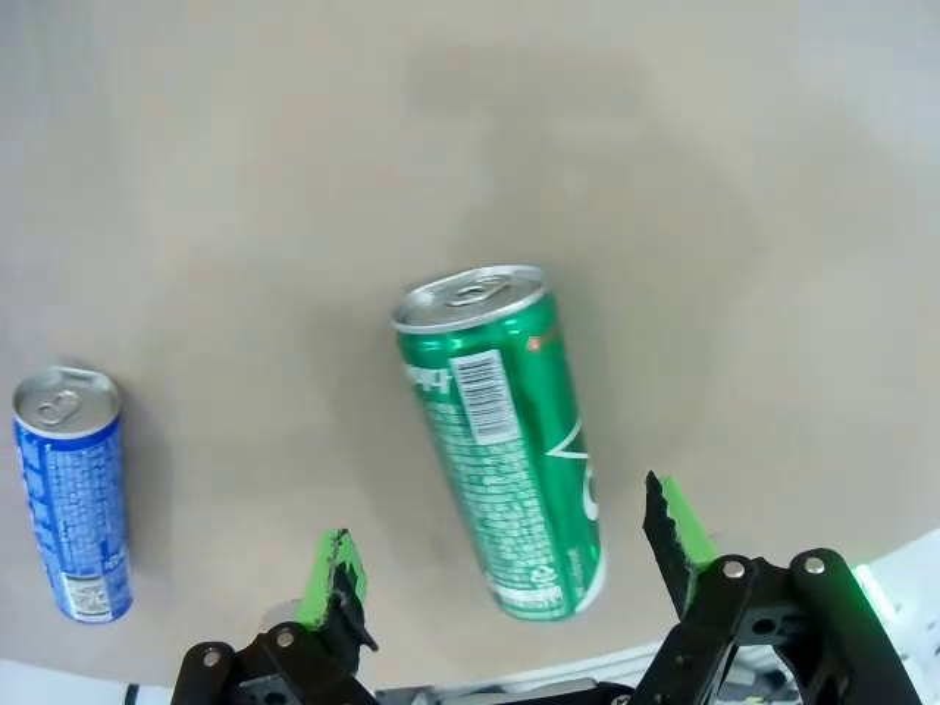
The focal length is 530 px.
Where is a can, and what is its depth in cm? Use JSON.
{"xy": [481, 344], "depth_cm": 14.7}
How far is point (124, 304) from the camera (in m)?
0.191
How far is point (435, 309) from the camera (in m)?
0.162
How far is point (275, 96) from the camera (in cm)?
16.2
